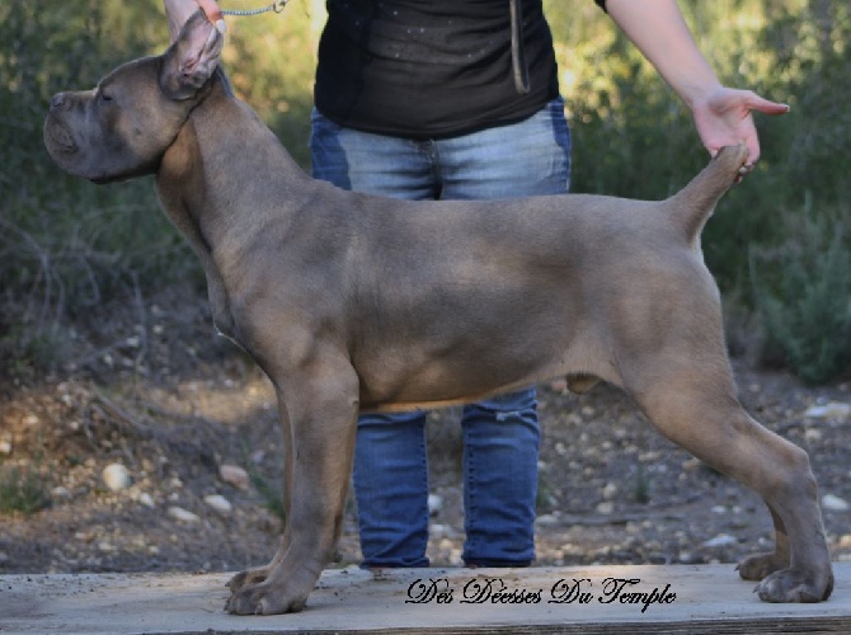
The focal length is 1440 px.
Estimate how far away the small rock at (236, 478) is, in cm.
692.4
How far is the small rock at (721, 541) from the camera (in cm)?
623.8
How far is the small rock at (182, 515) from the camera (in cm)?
644.9
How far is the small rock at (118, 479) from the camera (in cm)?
652.3
